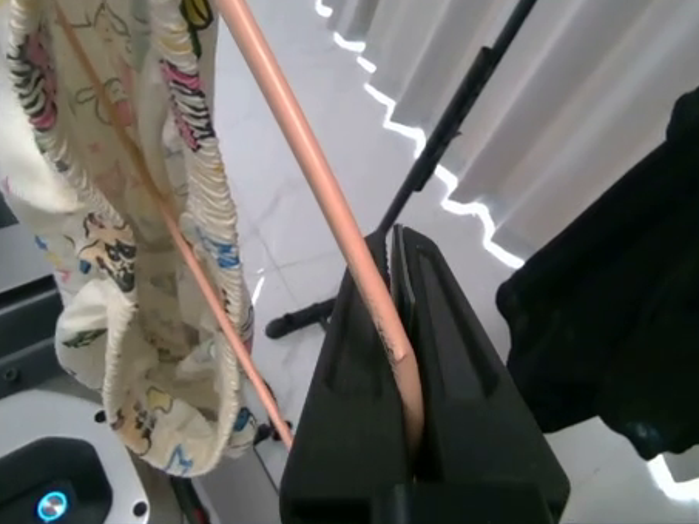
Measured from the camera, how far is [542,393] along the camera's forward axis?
74.4 centimetres

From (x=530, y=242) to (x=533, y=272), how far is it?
0.813m

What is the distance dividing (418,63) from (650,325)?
4.834ft

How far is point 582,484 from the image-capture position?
121.1 cm

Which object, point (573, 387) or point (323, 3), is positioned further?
point (323, 3)

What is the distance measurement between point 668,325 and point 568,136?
3.417 feet

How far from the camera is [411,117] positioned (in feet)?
5.976

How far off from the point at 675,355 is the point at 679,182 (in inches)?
10.19

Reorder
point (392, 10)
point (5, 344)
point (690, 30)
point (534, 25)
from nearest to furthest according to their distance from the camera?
point (5, 344), point (690, 30), point (534, 25), point (392, 10)

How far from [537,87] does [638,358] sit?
3.677 ft

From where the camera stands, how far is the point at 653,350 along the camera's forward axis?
0.507 m

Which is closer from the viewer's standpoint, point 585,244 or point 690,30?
point 585,244

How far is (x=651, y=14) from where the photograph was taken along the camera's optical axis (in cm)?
112.8

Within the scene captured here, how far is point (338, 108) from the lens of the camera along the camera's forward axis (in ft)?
5.723

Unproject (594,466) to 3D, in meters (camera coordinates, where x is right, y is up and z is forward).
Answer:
(0.619, -0.515, 1.245)

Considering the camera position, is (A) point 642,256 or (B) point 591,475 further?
(B) point 591,475

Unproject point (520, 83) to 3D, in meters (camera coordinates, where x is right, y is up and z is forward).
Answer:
(0.512, 0.533, 1.471)

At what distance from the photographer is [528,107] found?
1.479m

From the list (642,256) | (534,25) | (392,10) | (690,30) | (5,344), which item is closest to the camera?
(5,344)

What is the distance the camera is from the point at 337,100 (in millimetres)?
1763

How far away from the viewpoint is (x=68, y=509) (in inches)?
11.24

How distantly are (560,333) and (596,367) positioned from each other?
89mm

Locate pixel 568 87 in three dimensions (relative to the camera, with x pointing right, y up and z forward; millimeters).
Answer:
(612, 489, 1371)
